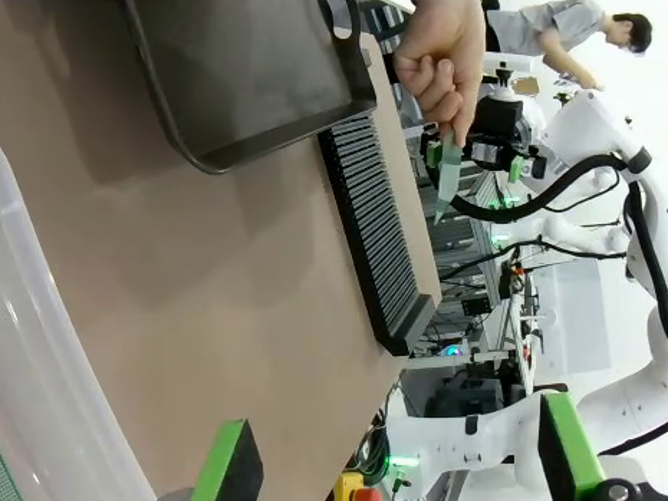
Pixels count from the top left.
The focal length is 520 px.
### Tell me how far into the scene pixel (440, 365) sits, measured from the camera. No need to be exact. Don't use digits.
three hundred six centimetres

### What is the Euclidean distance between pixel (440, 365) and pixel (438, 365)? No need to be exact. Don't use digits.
one centimetre

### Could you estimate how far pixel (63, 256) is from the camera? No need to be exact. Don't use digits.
thirty-four centimetres

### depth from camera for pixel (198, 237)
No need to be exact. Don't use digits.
forty-eight centimetres

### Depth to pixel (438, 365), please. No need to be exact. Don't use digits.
three hundred six centimetres

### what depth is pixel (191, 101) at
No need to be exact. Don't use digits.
forty-three centimetres

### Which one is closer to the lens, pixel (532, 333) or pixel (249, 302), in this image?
pixel (249, 302)

